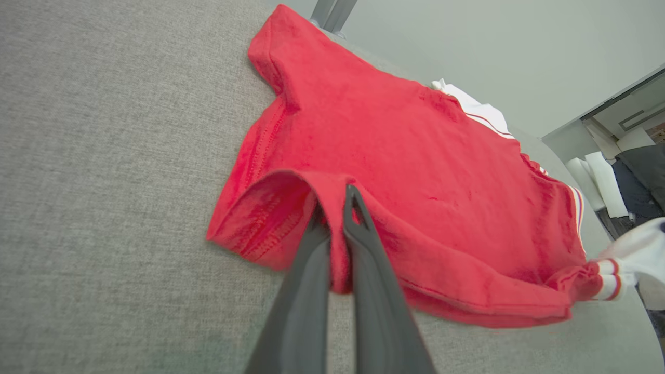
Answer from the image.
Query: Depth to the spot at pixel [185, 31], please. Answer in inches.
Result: 7.3 inches.
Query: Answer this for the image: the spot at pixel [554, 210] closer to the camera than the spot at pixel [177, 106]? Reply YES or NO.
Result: NO.
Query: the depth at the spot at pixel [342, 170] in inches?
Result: 7.3 inches.
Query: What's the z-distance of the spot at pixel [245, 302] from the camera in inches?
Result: 4.8 inches.
